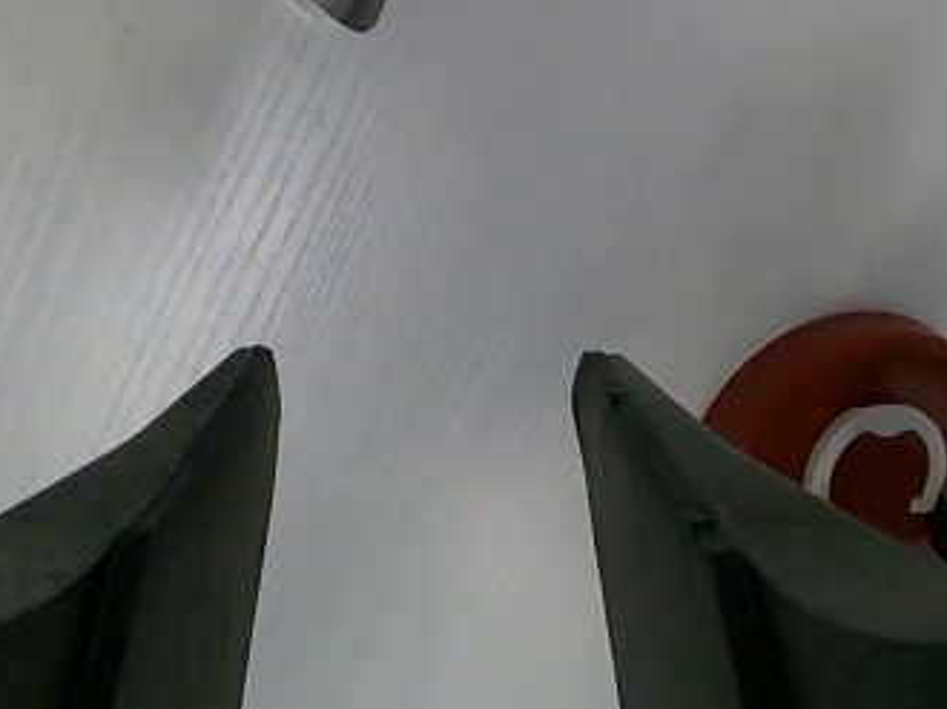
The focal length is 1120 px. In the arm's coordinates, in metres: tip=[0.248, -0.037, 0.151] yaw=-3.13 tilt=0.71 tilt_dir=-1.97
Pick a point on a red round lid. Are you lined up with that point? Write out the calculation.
Red round lid: at (876, 411)
Going straight down, the gripper lands at: (257, 192)
Error right in the image ≈ 0.182 m
Error up in the image ≈ -0.074 m
Image right, in the arm's axes = (cos(yaw), sin(yaw)) = (cos(-3.13), sin(-3.13)) = (-1.000, -0.012)
Image up, in the arm's axes = (-sin(yaw), cos(yaw)) = (0.012, -1.000)
Move = error right * image right + error up * image up = 0.182 * (-1.000, -0.012) + (-0.074) * (0.012, -1.000) = (-0.183, 0.072) m
Goal = tip + move = (0.248, -0.037) + (-0.183, 0.072) = (0.065, 0.035) m
Length of the move = sqrt((-0.183)^2 + 0.072^2) = 0.197 m
Lined up (within 0.02 m)? 0.197 >= 0.02, so no
